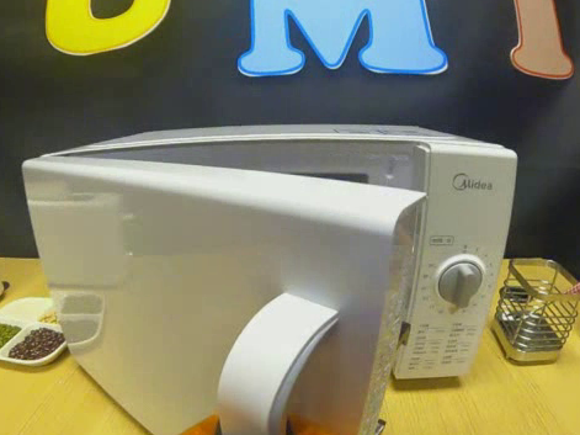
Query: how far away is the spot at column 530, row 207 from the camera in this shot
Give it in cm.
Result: 62.7 centimeters, roughly.
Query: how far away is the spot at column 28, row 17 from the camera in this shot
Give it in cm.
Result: 59.9 centimeters, roughly.
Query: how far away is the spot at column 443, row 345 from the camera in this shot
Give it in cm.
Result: 31.1 centimeters, roughly.
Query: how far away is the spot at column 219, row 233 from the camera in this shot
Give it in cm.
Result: 13.9 centimeters, roughly.
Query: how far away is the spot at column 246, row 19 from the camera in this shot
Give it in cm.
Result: 62.8 centimeters, roughly.
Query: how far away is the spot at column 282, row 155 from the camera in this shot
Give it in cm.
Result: 26.4 centimeters, roughly.
